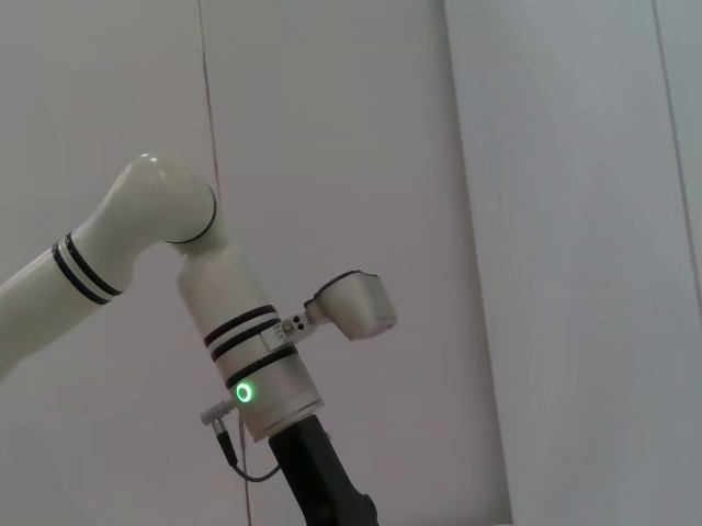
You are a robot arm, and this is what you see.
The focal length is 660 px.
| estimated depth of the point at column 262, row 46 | 91.5 centimetres. |
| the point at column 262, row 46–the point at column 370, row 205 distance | 26.2 centimetres. |
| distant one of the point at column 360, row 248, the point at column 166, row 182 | The point at column 360, row 248. |
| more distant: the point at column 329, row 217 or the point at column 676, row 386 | The point at column 329, row 217. |
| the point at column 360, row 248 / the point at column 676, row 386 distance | 44.6 centimetres. |
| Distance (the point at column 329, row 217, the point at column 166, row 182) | 47.8 centimetres. |
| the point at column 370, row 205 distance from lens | 94.4 centimetres. |
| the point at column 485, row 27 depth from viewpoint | 88.9 centimetres. |
